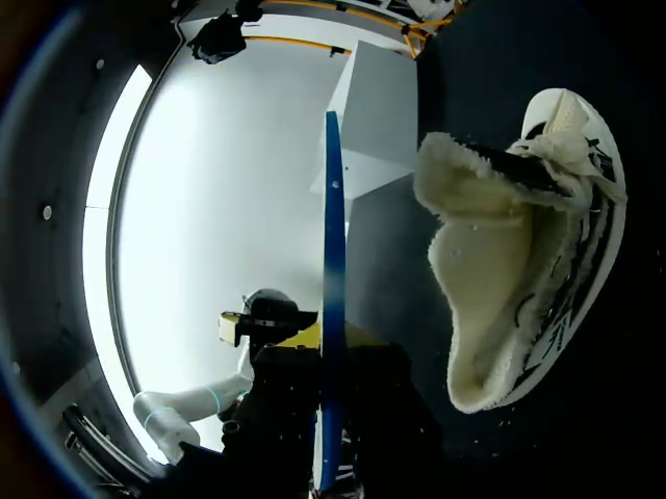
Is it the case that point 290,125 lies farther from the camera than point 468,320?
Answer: Yes.
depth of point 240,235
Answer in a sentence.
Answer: The distance between the camera and point 240,235 comes out to 1.48 meters.
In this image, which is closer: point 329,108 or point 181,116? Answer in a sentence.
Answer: Comparing point 329,108 and point 181,116, the smaller distance from the camera belongs to point 329,108.
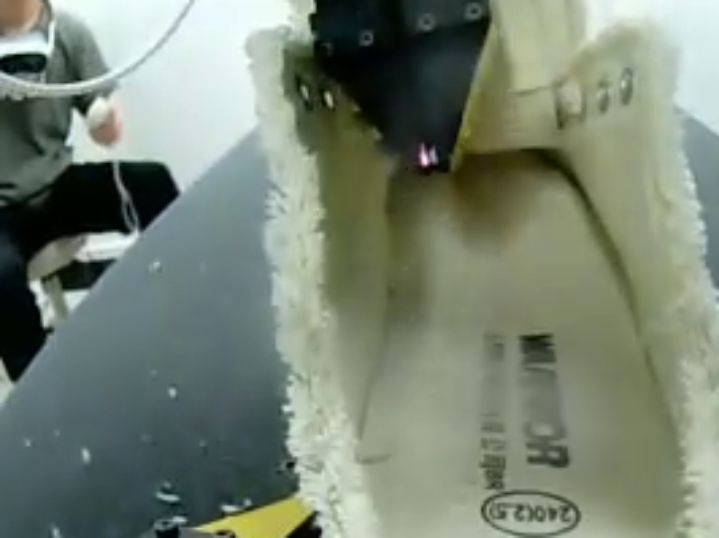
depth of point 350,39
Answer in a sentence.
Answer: The distance between the camera and point 350,39 comes out to 0.13 meters.
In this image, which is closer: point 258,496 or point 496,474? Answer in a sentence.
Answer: Comparing point 258,496 and point 496,474, the smaller distance from the camera belongs to point 496,474.
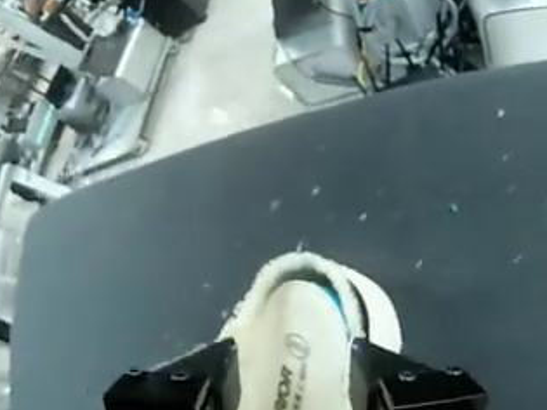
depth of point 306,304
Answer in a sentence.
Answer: The distance between the camera and point 306,304 comes out to 0.16 meters.
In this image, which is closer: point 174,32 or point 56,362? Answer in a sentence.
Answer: Comparing point 174,32 and point 56,362, the smaller distance from the camera belongs to point 56,362.
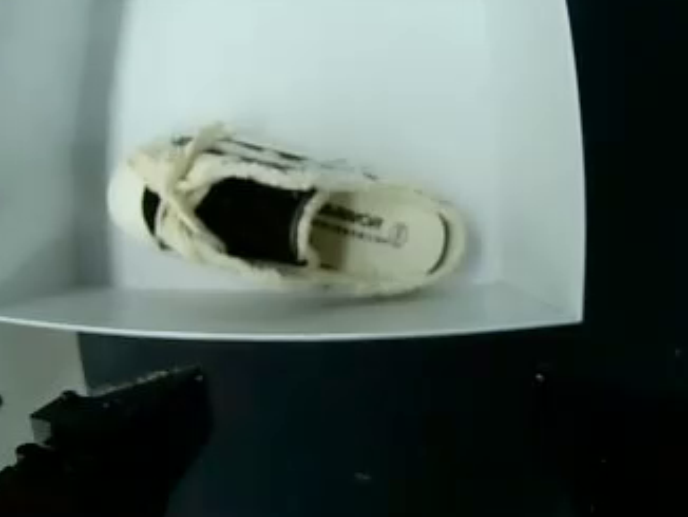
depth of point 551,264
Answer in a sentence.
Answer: The distance between the camera and point 551,264 comes out to 0.23 meters.
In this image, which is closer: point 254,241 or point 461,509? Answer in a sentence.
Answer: Comparing point 254,241 and point 461,509, the smaller distance from the camera belongs to point 254,241.
